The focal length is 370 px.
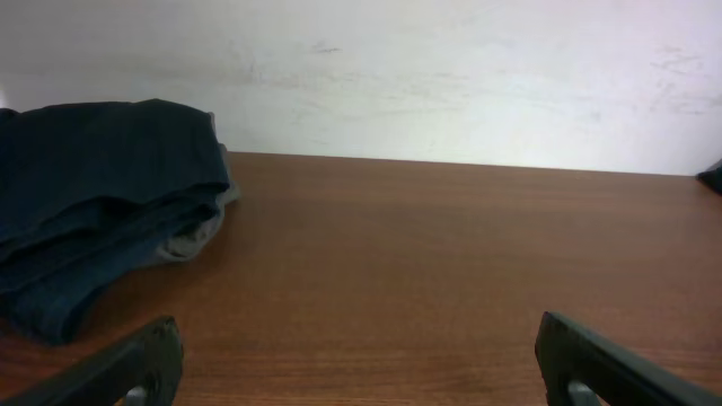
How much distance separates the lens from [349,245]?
16.30 inches

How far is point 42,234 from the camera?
0.259 metres

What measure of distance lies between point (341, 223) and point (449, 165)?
267 millimetres

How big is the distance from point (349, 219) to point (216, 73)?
0.320 metres

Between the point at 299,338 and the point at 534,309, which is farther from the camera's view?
the point at 534,309

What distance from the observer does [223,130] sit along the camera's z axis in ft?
1.994

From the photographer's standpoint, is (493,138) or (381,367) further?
(493,138)

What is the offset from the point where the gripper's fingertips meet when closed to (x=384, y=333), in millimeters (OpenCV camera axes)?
(19, 76, 214)

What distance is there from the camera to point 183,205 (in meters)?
0.315

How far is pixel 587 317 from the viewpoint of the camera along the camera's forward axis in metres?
0.339

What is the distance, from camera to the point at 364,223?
45.3 cm

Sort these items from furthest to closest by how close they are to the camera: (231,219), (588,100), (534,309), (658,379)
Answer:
(588,100) > (231,219) > (534,309) > (658,379)

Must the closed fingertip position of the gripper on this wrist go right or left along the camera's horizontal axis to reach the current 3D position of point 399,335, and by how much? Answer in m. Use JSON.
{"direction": "right", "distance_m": 0.033}

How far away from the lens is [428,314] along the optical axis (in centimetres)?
33.1

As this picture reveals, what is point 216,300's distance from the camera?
1.080 ft

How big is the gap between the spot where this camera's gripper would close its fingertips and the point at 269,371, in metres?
0.210

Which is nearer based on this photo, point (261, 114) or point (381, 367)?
point (381, 367)

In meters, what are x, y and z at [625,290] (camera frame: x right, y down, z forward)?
(0.272, 0.089, 0.374)

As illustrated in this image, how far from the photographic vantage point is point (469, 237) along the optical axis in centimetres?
44.3

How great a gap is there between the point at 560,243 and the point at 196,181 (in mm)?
410

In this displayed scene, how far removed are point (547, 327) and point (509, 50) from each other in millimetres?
560

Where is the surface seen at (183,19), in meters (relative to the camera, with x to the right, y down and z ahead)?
(-0.257, -0.265, 0.522)

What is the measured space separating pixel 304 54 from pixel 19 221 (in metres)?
0.409

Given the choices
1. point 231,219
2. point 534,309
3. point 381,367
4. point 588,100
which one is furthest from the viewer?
point 588,100

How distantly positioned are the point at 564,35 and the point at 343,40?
1.086 feet

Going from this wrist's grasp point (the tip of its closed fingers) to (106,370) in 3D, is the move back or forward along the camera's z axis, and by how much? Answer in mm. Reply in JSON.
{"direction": "back", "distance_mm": 27}

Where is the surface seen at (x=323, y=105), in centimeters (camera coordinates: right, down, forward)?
(-6.3, -15.8, 59.0)
